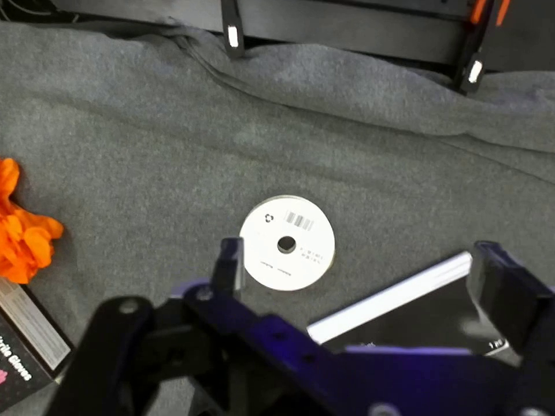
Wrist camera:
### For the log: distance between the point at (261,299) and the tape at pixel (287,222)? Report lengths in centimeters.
10.3cm

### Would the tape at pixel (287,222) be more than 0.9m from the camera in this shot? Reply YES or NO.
NO

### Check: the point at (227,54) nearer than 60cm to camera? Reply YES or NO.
YES

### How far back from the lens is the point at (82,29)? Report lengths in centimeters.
44.5cm

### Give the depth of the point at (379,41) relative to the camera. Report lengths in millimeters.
439mm

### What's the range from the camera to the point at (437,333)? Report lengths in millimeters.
483mm

